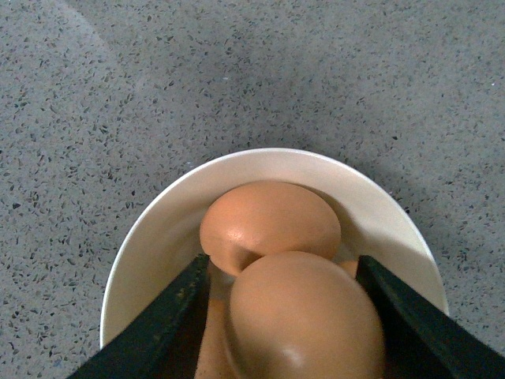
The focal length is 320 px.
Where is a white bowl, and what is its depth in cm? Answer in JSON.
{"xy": [162, 242], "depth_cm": 12.0}
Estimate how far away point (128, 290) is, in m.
0.11
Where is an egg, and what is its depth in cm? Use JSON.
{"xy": [265, 217], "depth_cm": 11.4}
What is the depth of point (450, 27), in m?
0.20
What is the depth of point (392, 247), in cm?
12.2
